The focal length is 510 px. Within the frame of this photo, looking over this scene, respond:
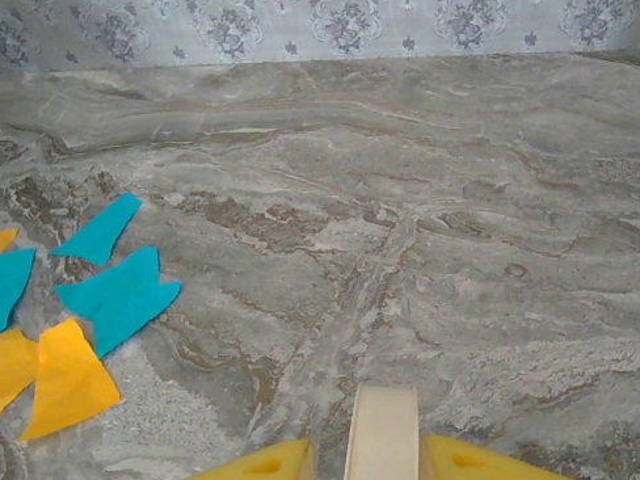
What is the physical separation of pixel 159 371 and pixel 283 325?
0.266 ft

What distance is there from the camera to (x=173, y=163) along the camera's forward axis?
0.451 meters

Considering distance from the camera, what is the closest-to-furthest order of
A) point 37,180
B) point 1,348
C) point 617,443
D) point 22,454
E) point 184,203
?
point 617,443 → point 22,454 → point 1,348 → point 184,203 → point 37,180

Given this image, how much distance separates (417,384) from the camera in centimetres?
29.1

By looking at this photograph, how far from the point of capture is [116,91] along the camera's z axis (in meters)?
0.536

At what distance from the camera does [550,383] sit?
0.279 metres

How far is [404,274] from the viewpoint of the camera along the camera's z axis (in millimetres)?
343

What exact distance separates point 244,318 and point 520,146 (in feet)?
0.846

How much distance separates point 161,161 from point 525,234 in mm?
304

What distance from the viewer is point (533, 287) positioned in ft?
1.055

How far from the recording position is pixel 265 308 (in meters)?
0.340

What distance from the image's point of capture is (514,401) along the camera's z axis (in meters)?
0.275

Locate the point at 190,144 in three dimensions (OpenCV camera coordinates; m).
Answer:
(-0.112, -0.083, 0.464)

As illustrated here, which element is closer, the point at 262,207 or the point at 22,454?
the point at 22,454

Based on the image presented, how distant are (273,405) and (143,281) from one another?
13.8cm

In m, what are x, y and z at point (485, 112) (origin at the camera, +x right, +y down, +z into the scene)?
(0.145, -0.111, 0.442)

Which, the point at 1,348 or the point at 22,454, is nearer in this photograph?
the point at 22,454

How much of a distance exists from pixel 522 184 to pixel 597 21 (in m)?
0.207

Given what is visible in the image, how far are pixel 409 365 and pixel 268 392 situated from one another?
0.085m

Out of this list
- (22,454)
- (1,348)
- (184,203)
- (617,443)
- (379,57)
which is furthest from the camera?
(379,57)

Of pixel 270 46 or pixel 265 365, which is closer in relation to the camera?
pixel 265 365

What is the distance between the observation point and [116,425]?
30.1cm

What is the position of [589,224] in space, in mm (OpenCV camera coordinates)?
(191, -11, 349)
